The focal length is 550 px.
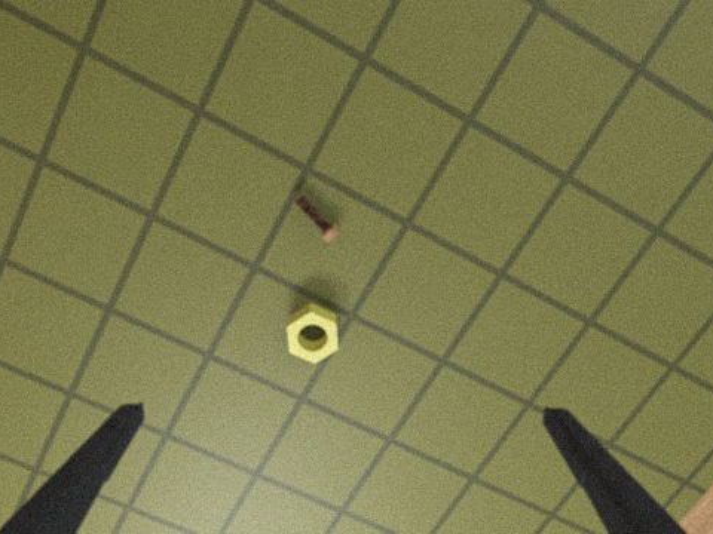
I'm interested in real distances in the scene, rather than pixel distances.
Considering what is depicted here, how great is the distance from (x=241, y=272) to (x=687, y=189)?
0.24m

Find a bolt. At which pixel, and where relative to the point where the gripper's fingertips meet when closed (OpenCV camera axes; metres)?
(318, 218), offset (-0.016, -0.054, 0.165)

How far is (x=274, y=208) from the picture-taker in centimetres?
28.1

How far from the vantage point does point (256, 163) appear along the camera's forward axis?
0.27 meters

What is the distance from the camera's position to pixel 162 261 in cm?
28.6

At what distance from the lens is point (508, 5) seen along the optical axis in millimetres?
259

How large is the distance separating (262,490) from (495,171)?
0.761 ft

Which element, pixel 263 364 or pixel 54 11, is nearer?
pixel 54 11

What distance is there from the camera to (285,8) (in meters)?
0.25

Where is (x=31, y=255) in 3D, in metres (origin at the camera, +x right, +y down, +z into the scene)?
(-0.171, -0.006, 0.281)

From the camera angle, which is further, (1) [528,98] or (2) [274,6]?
(1) [528,98]

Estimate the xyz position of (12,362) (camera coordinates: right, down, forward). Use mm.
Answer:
(-193, 54, 299)

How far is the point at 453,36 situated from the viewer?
0.26m

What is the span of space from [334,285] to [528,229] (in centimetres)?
10.6

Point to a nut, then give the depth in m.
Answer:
(305, 344), 0.298 m

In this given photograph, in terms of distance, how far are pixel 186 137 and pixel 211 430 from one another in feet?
0.56

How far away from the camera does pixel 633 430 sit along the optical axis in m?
0.34

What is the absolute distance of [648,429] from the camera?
33.7cm
